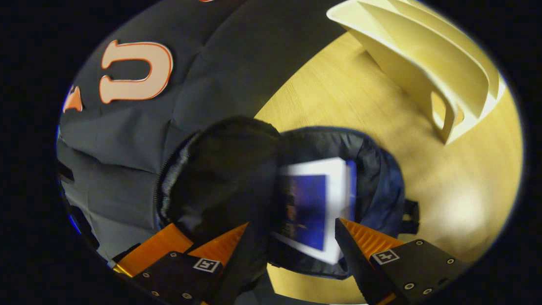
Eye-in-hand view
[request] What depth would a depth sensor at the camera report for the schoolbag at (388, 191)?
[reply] About 6.6 in.
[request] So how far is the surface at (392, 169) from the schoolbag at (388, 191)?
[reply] About 1.5 in.
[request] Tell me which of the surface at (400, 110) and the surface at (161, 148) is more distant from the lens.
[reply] The surface at (161, 148) sits farther back.
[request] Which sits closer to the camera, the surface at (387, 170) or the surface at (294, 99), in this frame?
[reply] The surface at (387, 170) sits closer.
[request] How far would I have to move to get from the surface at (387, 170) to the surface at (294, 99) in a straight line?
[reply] Straight line: 13.5 in.
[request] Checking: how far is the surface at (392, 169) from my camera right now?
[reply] It's about 6.8 in away.
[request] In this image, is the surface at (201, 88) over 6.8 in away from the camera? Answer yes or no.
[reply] yes
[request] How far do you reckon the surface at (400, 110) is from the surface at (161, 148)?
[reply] Close to 26.3 in.
